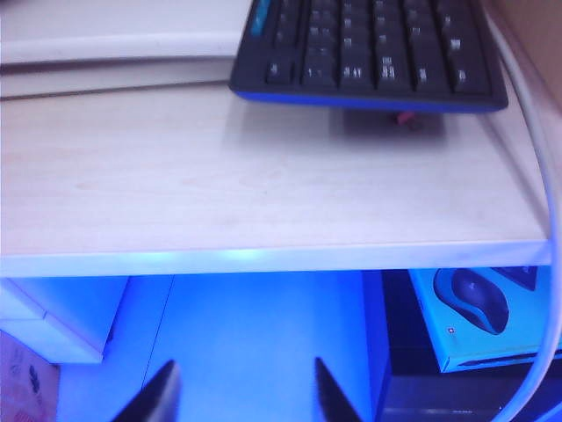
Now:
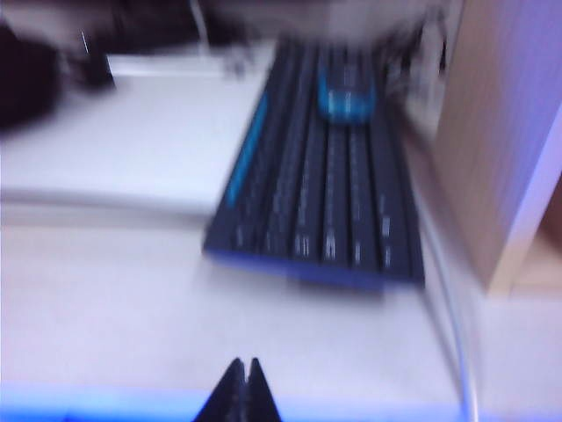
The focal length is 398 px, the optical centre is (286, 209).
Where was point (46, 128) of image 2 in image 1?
out of view
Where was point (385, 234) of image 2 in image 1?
[456, 49]
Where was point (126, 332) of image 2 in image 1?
[159, 197]
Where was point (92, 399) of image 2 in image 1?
[135, 264]
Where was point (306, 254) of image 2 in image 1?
[358, 83]
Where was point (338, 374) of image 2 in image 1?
[399, 220]
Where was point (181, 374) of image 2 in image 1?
[225, 233]
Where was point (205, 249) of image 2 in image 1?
[234, 86]
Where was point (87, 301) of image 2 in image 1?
[112, 171]
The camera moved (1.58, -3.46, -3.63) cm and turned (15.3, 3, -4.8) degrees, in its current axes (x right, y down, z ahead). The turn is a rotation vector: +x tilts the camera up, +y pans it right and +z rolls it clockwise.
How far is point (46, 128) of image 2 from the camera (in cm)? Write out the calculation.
Same point in image 1: out of view, so can't triangulate
Estimated depth: about 43.3 cm
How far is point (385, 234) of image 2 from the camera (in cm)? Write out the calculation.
Same point in image 1: (456, 49)
Lens distortion: small
Corrected for the turn = (456, 49) rotated by (-15.3, -3, 4.8) degrees = (430, 177)
Parallax in y = 177 - 234 = -57 px
Pixels from centre = 177 - 209 = -32 px
Depth = (focal length * move down - pixels from centre * move ahead) / parallax = (398 * (-3.46) - (-32) * (-3.63)) / (-57) = (-1377.08 - 116.16) / (-57) = -1493.24 / (-57) = 26.2 cm
